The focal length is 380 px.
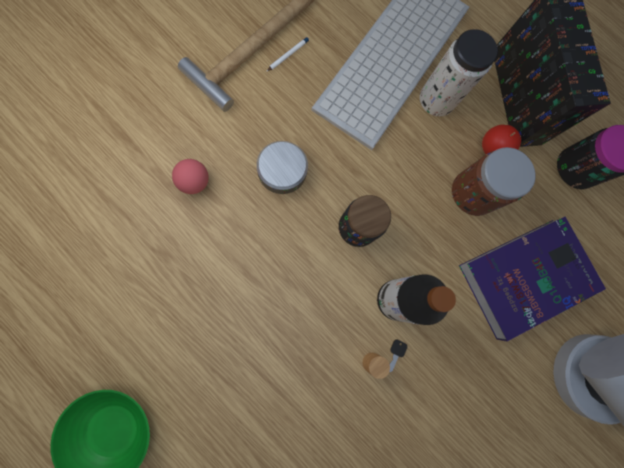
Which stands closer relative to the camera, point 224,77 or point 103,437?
point 103,437

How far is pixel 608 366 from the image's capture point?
1.771 feet

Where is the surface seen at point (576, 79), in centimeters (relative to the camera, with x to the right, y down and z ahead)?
(39.2, -22.9, 55.8)

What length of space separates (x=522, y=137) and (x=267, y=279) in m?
0.51

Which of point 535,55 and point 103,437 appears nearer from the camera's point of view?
point 103,437

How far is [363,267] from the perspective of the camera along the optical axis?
0.64 m

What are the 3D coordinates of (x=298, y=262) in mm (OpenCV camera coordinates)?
(-23, 47, 628)

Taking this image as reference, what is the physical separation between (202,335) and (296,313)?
15.1 centimetres

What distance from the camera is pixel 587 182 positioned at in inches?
25.81

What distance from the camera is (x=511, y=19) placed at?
749 millimetres

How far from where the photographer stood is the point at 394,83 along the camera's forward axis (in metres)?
0.68

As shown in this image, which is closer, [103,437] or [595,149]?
[103,437]

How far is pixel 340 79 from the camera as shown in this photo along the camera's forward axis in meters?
0.68

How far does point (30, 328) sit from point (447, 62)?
29.86 inches

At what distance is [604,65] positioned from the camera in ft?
2.45

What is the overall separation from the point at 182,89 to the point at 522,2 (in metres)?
0.69

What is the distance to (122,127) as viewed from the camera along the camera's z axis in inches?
25.37

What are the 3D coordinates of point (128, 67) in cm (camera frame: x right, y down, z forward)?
(-32.3, -29.3, 66.5)

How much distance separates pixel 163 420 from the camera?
56.9 centimetres

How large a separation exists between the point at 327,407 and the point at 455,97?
1.785ft

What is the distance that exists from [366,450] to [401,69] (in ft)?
2.13
